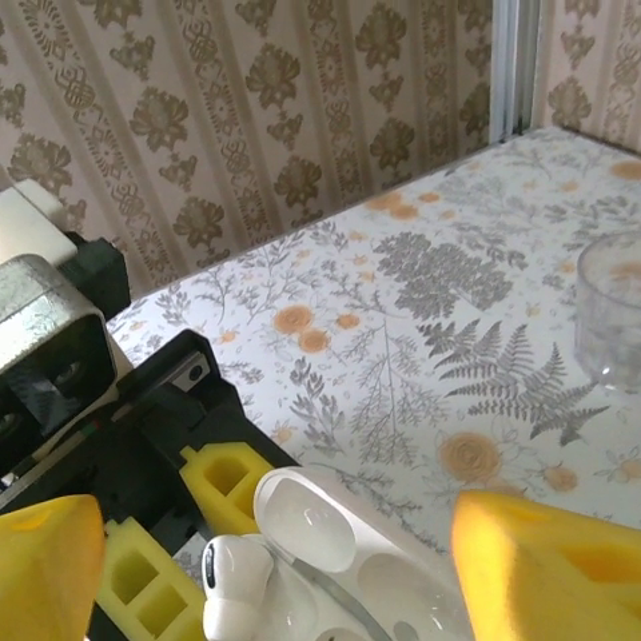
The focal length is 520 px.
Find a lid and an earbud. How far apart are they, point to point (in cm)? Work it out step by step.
Lid: pixel (329, 521), depth ≈ 12.0 cm
Earbud: pixel (235, 580), depth ≈ 11.7 cm
Gap in the image plane ≈ 2.4 cm
Depth gap = 12.0 - 11.7 = 0.3 cm
Straight-line distance = √(gap in the image plane² + depth gap²) = √(2.4² + 0.3²) = 2.4 cm
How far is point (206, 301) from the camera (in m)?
0.579
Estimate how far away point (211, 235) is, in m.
0.693
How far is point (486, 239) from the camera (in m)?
0.537
